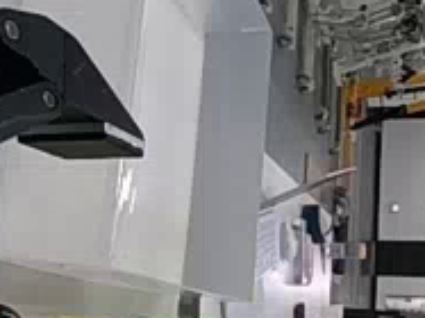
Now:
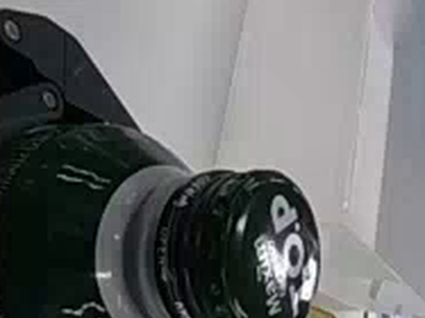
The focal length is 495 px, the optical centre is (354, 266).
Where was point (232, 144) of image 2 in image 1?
[10, 184]
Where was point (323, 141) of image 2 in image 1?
[91, 194]
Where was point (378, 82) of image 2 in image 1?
[186, 75]
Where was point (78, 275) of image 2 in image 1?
out of view
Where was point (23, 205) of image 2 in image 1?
out of view
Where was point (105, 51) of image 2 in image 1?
out of view
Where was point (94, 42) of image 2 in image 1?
out of view
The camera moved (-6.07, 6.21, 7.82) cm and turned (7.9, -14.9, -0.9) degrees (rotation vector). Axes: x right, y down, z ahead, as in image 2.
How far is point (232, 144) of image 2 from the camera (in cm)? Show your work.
In image 1: (10, 184)
Lens distortion: too large to triangulate
Depth by eye ≈ 28.4 cm
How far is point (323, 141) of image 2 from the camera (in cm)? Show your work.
In image 1: (91, 194)
Lens distortion: small
Without the rotation = (91, 194) rotated by (-7.9, 14.9, 0.9) degrees = (241, 264)
Disparity in y = 264 - 141 = 123 px
Pixels from centre = 264 - 266 = -2 px
Depth = (focal length · move down - pixels from centre · move ahead) / disparity = (495 · 6.21 - (-2) · 7.82) / 123 = (3073.95 - (-15.64)) / 123 = 3089.59 / 123 = 25.1 cm
